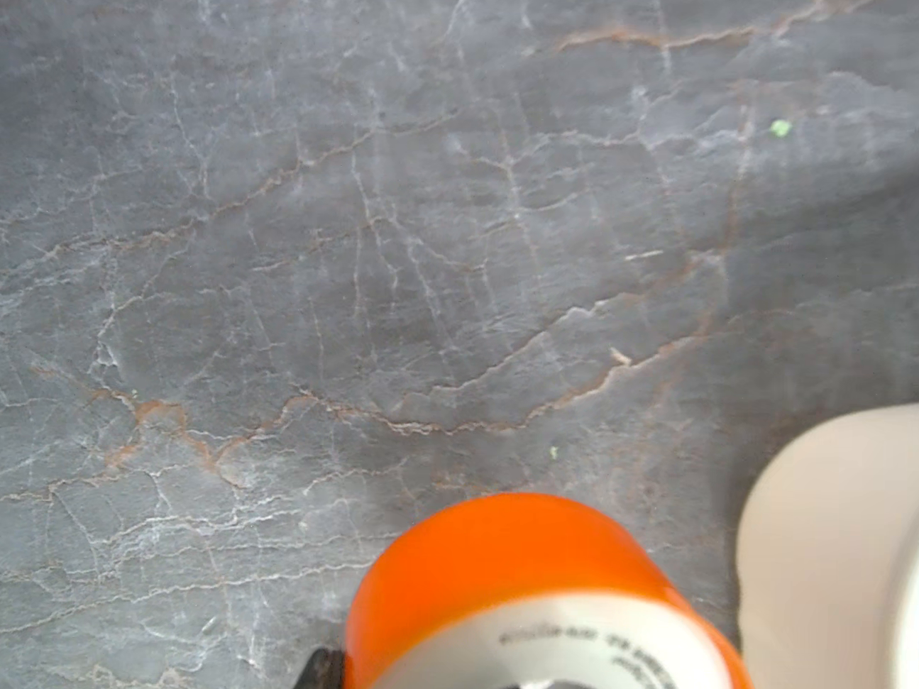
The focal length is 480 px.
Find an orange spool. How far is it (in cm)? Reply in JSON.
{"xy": [537, 616], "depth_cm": 6.9}
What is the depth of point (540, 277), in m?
0.149
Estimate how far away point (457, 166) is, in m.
0.147
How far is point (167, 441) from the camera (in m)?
0.153
